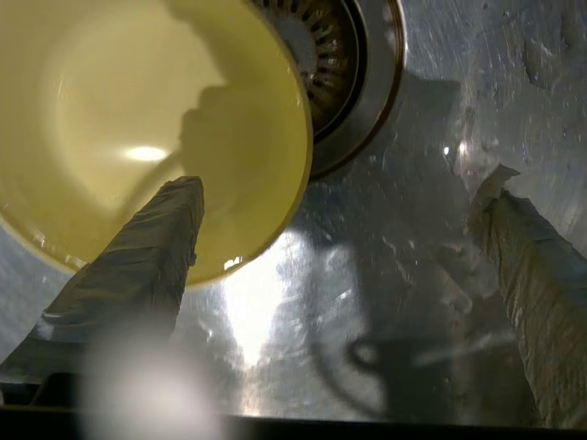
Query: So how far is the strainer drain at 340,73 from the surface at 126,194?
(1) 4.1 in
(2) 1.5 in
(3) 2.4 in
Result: (1)
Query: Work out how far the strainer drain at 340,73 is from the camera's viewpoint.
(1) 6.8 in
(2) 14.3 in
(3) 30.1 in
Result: (1)
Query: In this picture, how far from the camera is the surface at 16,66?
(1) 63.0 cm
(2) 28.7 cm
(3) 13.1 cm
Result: (3)
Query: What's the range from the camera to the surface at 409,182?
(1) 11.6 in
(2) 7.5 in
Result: (2)
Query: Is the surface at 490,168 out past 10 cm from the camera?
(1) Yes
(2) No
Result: (1)
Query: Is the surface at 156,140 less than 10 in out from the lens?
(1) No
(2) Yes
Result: (2)
